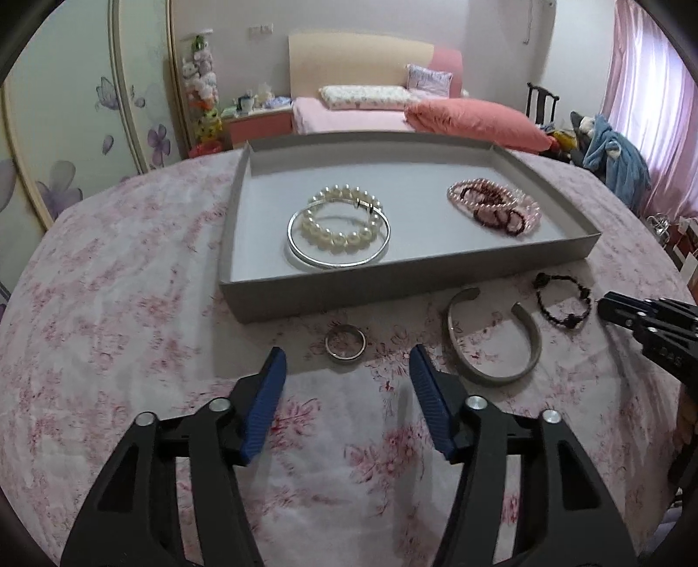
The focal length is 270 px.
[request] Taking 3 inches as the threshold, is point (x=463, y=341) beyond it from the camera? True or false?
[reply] True
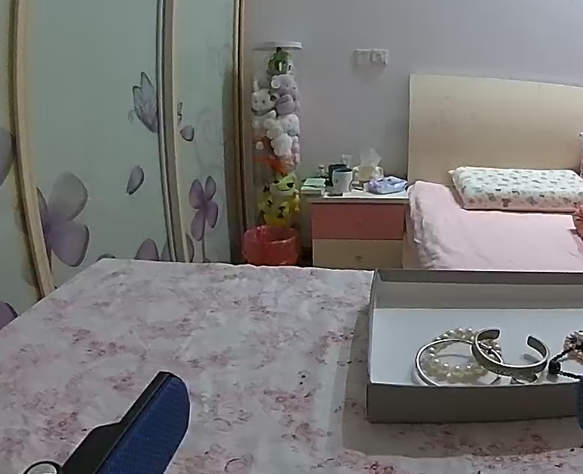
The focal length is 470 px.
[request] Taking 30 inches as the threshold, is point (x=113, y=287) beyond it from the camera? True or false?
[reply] False
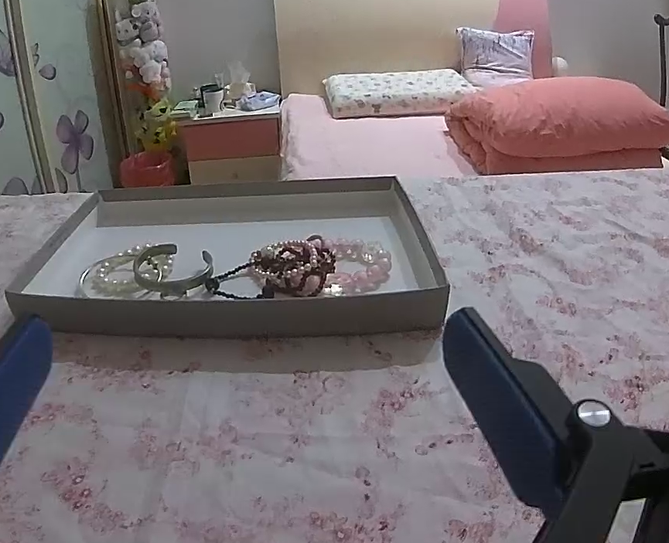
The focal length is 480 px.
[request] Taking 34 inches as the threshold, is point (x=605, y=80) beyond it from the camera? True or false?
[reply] True
